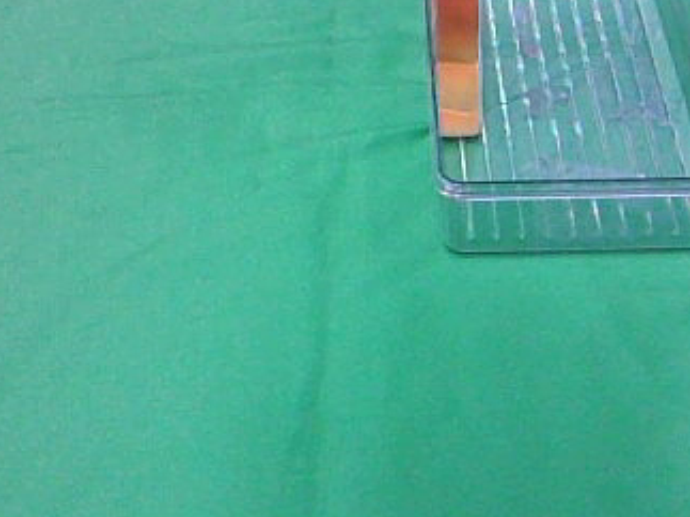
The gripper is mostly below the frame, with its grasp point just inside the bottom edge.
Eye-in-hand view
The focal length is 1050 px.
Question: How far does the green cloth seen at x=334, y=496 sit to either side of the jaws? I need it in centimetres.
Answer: left by 1.2 cm

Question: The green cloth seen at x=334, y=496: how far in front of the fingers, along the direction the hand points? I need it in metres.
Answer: 0.219 m

